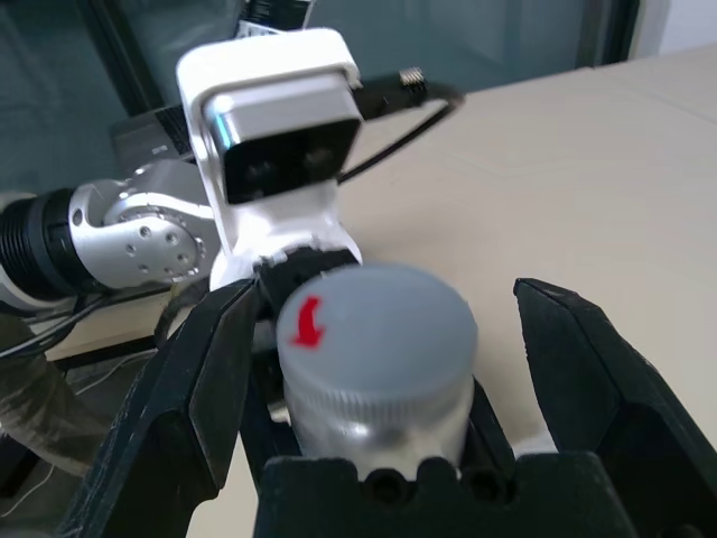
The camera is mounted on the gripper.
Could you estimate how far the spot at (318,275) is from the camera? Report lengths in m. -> ~0.163 m
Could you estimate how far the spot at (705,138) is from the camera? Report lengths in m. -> ~0.452 m
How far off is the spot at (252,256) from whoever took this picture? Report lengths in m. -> ~0.170 m
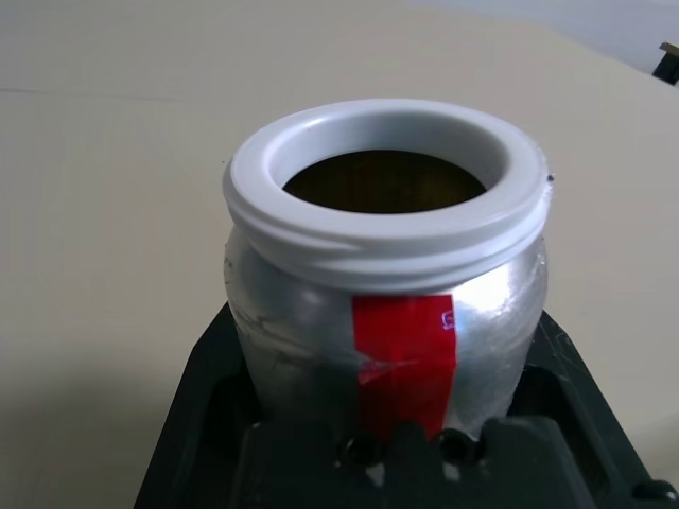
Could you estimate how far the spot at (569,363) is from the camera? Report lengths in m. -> ~0.078 m
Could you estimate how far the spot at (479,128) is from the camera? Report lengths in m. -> ~0.083 m
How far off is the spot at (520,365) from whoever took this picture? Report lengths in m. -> ~0.074 m
